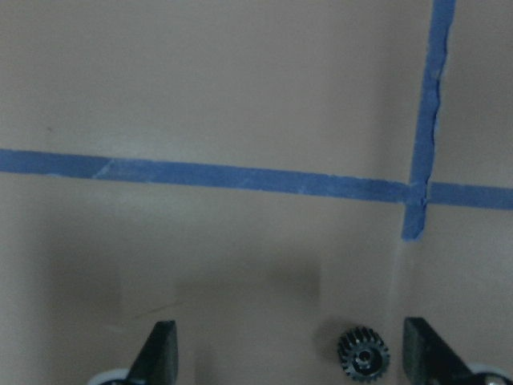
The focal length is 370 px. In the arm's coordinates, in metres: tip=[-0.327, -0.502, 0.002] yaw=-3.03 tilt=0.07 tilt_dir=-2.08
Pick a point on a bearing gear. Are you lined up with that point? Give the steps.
Bearing gear: pixel (364, 354)
Going straight down, the gripper lands at: (284, 317)
Error right in the image: about 0.036 m
Error up in the image: about -0.018 m
Image right, in the arm's axes = (cos(yaw), sin(yaw)) = (cos(-3.03), sin(-3.03)) = (-0.994, -0.111)
Image up, in the arm's axes = (-sin(yaw), cos(yaw)) = (0.111, -0.994)
Move = error right * image right + error up * image up = 0.036 * (-0.994, -0.111) + (-0.018) * (0.111, -0.994) = (-0.038, 0.014) m
Goal = tip + move = (-0.327, -0.502) + (-0.038, 0.014) = (-0.365, -0.488) m
Distance to move = sqrt((-0.038)^2 + 0.014^2) = 0.040 m
Lined up (within 0.02 m)? 0.040 >= 0.02, so no
